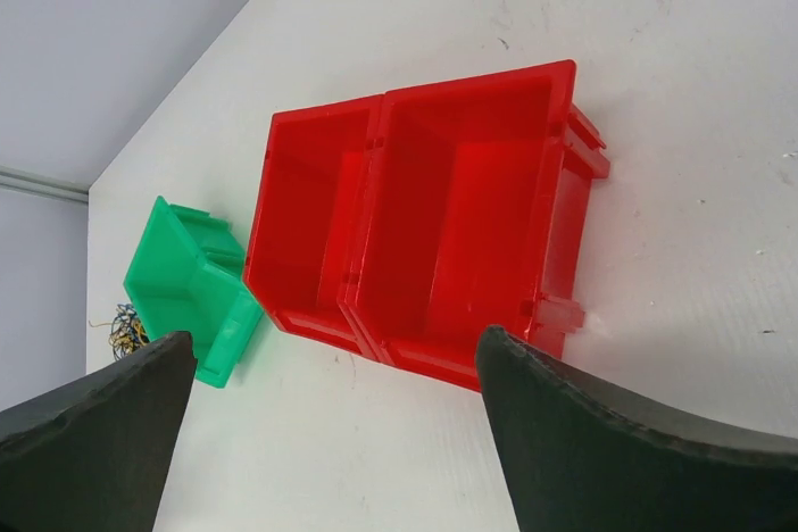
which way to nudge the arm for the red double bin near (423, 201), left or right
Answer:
right
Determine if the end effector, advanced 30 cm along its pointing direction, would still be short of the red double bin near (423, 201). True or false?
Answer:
false
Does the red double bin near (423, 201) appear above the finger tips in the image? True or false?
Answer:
true
